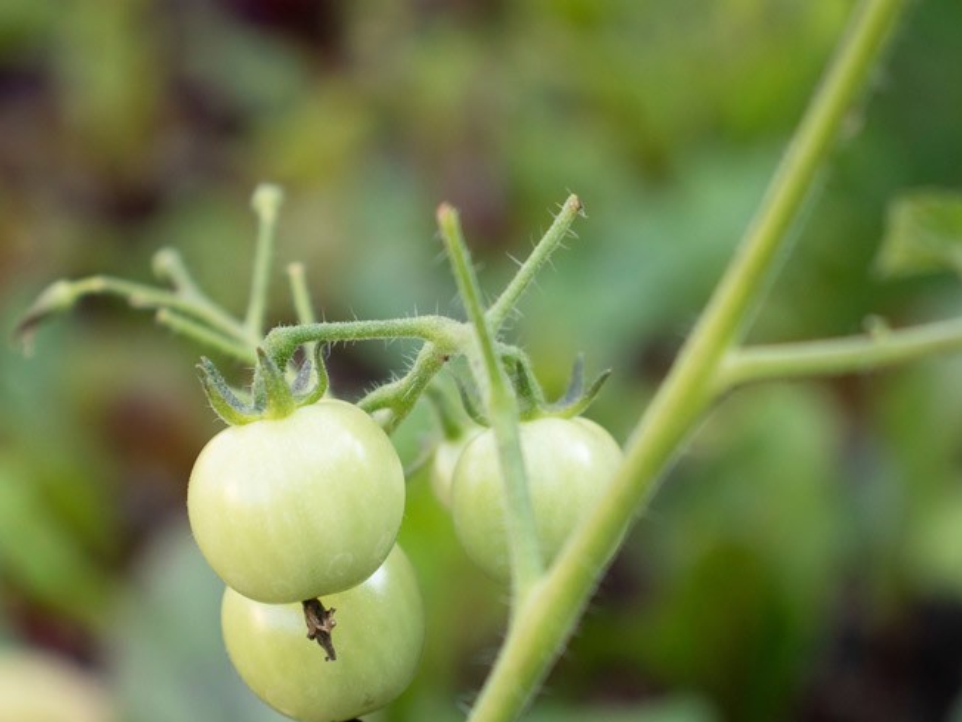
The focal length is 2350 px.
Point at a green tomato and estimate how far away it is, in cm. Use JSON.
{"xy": [298, 502], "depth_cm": 30.2}
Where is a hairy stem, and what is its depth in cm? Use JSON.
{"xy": [496, 412], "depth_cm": 31.3}
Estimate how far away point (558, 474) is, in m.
0.327
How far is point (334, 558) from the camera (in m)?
0.307
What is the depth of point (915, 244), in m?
0.364
